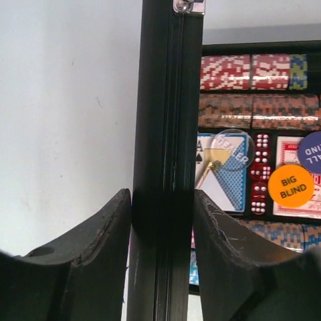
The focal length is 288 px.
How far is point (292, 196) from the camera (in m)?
0.32
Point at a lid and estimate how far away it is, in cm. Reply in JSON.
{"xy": [163, 100], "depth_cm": 13.5}
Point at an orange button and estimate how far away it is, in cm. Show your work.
Position in the image: (290, 185)
Endpoints: (268, 186), (314, 186)
Size in pixels = 314 - 268 = 46 px
Real size: about 4.9 cm
Depth = focal length * real size / size in pixels = 288 * 4.9 / 46 = 30.7 cm
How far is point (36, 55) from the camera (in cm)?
43.3
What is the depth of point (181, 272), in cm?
13.6
